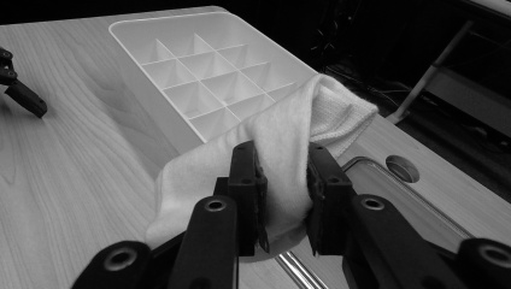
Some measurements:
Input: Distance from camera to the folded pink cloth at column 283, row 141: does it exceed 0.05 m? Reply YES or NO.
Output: YES.
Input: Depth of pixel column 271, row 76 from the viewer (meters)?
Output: 0.402 m.
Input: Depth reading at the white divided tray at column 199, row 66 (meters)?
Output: 0.386 m.
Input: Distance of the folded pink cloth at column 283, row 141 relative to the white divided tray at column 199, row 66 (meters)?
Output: 0.332 m.
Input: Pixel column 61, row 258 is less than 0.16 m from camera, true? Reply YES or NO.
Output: NO.
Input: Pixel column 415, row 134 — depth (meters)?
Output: 1.578 m.
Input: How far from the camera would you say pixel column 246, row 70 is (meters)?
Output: 0.374 m.
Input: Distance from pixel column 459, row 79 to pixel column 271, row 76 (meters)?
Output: 1.406 m.
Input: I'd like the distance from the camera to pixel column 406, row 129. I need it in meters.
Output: 1.594 m.
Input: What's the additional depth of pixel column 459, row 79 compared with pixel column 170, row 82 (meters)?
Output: 0.967 m.
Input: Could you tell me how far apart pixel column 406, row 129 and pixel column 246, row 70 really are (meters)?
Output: 1.540 m.
